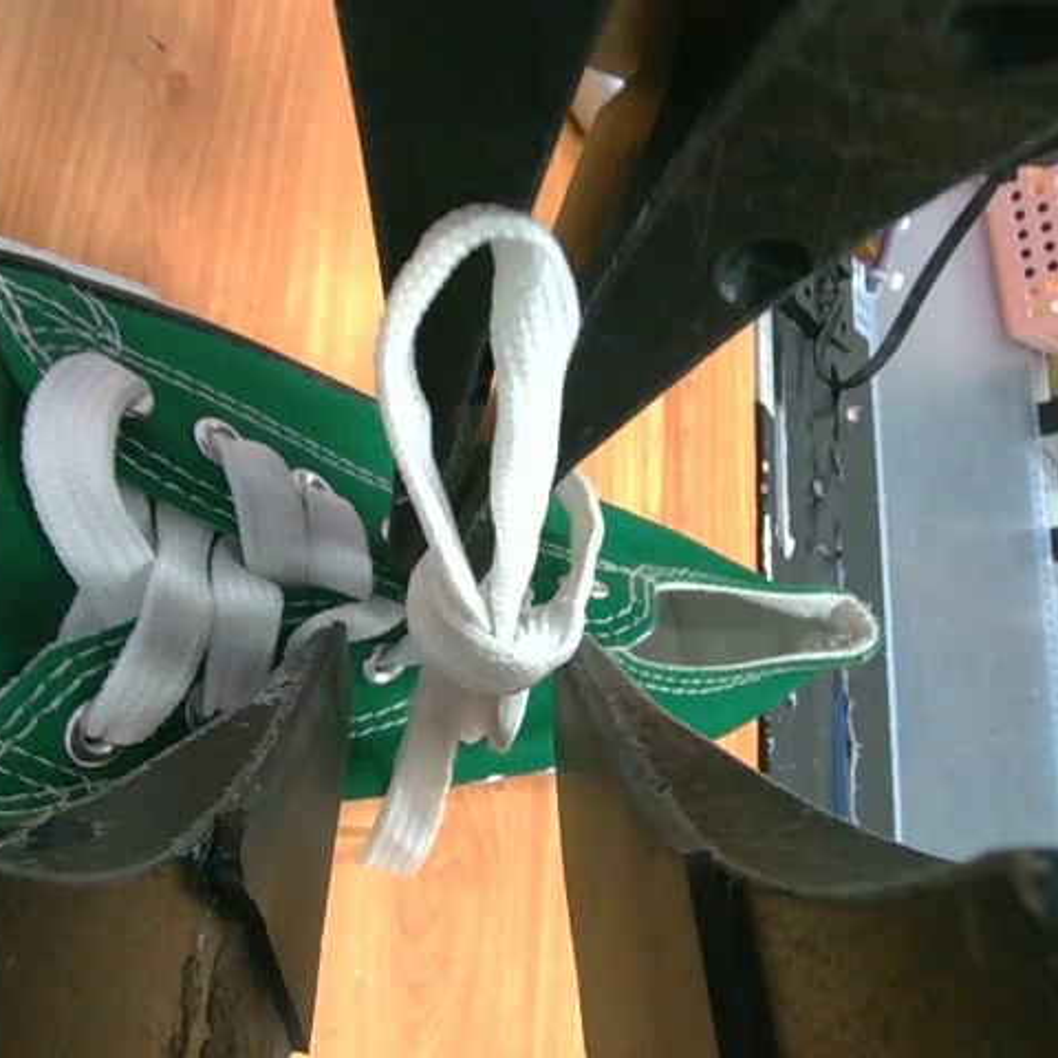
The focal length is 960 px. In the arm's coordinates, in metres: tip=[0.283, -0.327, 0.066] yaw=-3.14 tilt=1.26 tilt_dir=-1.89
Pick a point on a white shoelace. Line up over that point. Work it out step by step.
White shoelace: pixel (148, 560)
Spot straight below the gripper: (417, 653)
Offset right in the picture ≈ -0.046 m
Offset up in the picture ≈ 0.008 m
Picture right, in the arm's axes = (cos(yaw), sin(yaw)) = (cos(-3.14), sin(-3.14)) = (-1.000, -0.002)
Picture up, in the arm's axes = (-sin(yaw), cos(yaw)) = (0.002, -1.000)
Move = offset right * picture right + offset up * picture up = -0.046 * (-1.000, -0.002) + 0.008 * (0.002, -1.000) = (0.046, -0.008) m
New position = tip + move = (0.283, -0.327) + (0.046, -0.008) = (0.329, -0.335) m
Distance to move = sqrt(0.046^2 + (-0.008)^2) = 0.047 m
Lined up before moving (within 0.02 m)? 0.047 >= 0.02, so no
